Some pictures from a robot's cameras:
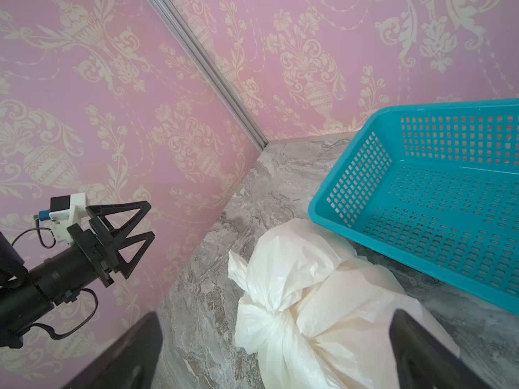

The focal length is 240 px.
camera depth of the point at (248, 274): 13.0 in
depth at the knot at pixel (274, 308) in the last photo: 11.2 in
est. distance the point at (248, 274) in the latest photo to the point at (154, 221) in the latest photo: 20.3 in
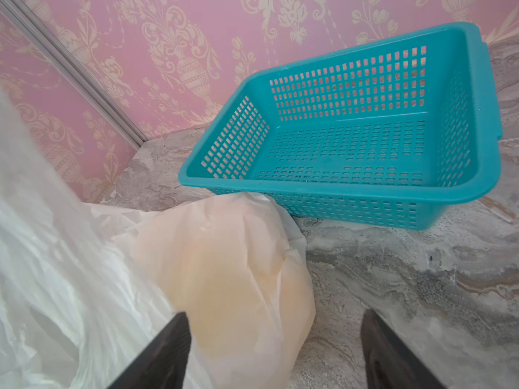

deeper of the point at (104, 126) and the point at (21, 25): the point at (104, 126)
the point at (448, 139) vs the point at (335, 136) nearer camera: the point at (448, 139)
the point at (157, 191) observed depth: 22.9 in
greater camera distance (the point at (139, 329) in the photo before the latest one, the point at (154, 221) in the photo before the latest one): the point at (154, 221) in the photo before the latest one
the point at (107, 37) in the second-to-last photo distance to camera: 24.9 in
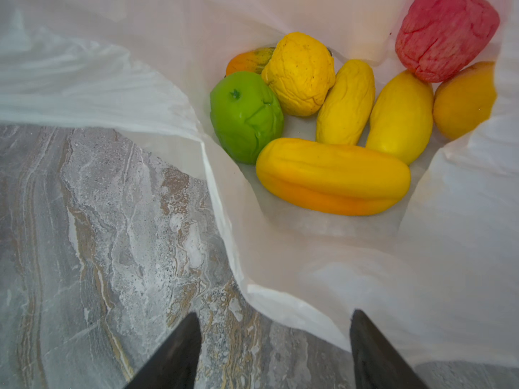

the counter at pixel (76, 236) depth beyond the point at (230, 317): 1.9 in
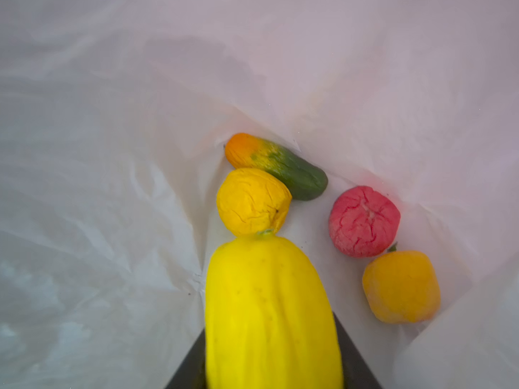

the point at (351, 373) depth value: 2.5 in
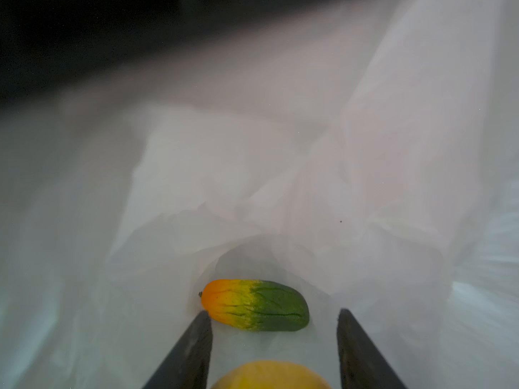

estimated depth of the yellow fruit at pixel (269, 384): 3.1 in
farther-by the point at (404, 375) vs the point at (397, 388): 8.5 in
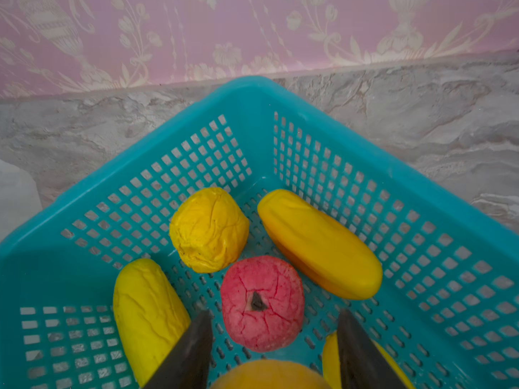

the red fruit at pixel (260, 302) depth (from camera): 7.1 in
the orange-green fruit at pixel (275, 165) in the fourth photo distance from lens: 10.3 in
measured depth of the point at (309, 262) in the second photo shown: 11.9 in
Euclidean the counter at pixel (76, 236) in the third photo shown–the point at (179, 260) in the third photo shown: 4.0 in
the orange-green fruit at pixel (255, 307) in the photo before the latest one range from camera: 10.4 in
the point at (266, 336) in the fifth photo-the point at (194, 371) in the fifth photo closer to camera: the point at (194, 371) in the fifth photo
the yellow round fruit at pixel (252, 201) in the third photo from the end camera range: 8.9 in
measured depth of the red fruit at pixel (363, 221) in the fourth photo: 9.2 in
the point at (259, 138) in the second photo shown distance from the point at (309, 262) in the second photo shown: 10.5 in
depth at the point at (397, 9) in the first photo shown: 16.4 in
